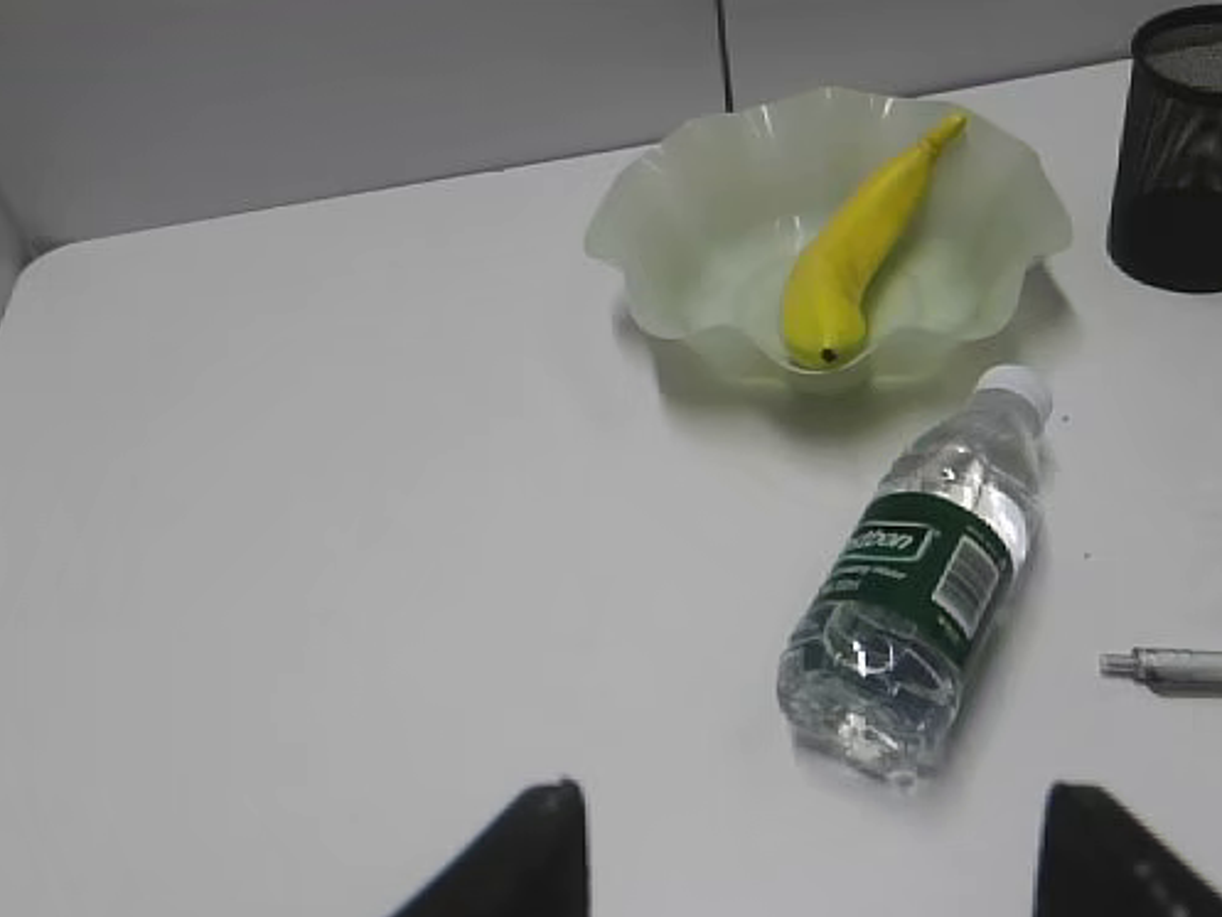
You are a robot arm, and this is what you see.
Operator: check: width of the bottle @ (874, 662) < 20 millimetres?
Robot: No
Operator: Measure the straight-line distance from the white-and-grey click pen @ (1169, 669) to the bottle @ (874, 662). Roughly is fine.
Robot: 11 centimetres
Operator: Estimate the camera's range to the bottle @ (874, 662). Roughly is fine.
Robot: 37 centimetres
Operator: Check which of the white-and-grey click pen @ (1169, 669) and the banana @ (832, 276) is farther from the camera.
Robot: The banana
